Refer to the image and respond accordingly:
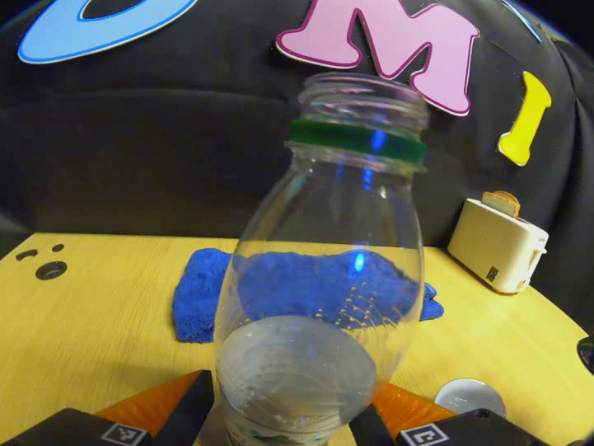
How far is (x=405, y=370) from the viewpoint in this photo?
217mm

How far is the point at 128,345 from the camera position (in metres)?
0.186

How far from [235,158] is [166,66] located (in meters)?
0.185

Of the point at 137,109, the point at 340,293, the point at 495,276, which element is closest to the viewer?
the point at 340,293

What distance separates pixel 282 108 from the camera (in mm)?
332

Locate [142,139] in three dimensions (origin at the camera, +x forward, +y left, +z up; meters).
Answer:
(0.302, 0.207, 0.138)

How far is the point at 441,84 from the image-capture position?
0.345 meters

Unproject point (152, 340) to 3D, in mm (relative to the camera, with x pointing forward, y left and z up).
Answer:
(203, 138, -126)

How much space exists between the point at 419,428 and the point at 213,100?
396 millimetres

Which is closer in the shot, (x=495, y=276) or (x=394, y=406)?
(x=394, y=406)

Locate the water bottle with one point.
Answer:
(320, 283)

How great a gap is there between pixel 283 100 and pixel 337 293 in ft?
1.102

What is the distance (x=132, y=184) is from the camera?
1.095 ft

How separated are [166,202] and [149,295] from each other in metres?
0.171

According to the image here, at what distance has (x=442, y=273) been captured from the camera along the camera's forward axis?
1.452 ft

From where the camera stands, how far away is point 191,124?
12.30 inches

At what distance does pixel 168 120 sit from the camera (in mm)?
300

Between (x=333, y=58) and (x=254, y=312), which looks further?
(x=333, y=58)
